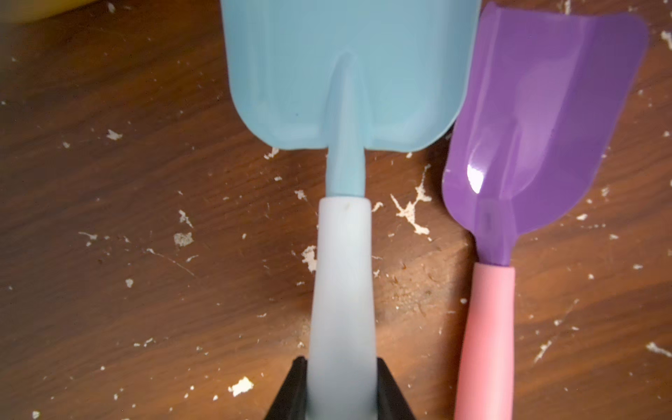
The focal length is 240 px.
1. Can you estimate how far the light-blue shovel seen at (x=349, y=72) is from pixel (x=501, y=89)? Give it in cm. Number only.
7.0
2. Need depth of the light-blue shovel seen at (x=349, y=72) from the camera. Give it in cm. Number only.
10.3
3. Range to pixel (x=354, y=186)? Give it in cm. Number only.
8.8
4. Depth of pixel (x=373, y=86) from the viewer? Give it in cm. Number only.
10.8
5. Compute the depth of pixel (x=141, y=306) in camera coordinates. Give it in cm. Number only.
13.0
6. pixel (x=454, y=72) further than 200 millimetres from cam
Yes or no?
no
